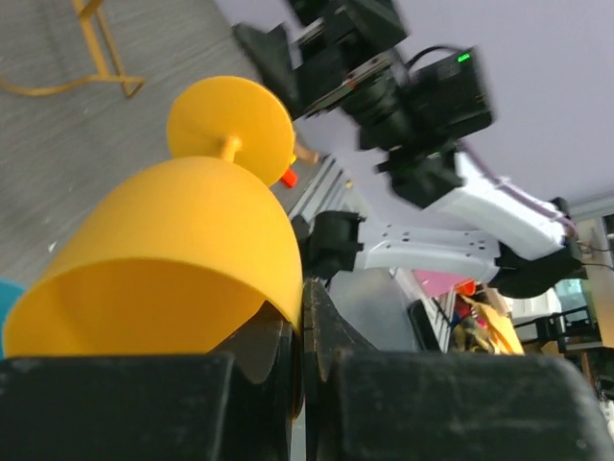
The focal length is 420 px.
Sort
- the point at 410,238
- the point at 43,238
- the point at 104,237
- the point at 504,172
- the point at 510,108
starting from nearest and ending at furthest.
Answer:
the point at 104,237 → the point at 43,238 → the point at 410,238 → the point at 510,108 → the point at 504,172

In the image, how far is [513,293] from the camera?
0.58 meters

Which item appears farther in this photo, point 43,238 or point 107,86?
point 107,86

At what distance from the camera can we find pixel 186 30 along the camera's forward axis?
2.169ft

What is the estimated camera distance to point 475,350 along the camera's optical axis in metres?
1.26

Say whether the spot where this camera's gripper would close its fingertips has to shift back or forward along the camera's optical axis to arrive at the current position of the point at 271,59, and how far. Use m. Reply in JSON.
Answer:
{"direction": "forward", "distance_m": 0.148}

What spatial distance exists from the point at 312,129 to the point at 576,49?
46.7cm

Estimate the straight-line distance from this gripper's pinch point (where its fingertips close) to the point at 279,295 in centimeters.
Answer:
4.7

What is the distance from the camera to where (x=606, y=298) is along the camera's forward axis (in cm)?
90.4

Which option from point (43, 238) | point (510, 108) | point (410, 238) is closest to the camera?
point (43, 238)

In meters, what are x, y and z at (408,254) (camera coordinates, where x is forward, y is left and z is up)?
(0.574, -0.140, -0.034)

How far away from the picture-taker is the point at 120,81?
485mm

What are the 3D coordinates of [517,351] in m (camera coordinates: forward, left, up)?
(1.440, -0.734, -0.420)

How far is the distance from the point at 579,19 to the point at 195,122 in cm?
63.6

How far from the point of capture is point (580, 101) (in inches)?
26.11

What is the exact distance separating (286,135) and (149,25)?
1.602ft

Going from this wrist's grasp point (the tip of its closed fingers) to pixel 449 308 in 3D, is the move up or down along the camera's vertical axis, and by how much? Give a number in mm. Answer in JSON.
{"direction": "down", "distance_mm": 202}

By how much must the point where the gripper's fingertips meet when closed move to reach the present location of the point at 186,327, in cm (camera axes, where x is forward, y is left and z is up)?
(0.1, 4.0, -1.7)

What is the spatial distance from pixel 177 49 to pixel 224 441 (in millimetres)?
693

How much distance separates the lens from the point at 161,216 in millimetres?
108

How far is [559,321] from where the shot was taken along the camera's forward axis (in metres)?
3.32

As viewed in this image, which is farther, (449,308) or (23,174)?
(449,308)

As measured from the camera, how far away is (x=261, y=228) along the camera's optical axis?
121 mm

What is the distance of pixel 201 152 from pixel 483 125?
25.8 centimetres

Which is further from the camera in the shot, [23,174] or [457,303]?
[457,303]

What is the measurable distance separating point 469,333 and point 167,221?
1.33 meters

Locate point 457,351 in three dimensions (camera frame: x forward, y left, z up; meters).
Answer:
(1.198, -0.434, -0.349)
